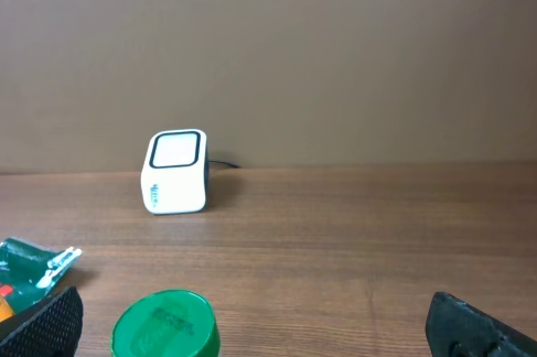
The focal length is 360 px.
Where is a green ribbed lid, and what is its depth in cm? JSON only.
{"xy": [165, 344], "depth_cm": 21.1}
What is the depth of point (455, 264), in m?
0.376
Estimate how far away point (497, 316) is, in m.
0.312
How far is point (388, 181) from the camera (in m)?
0.561
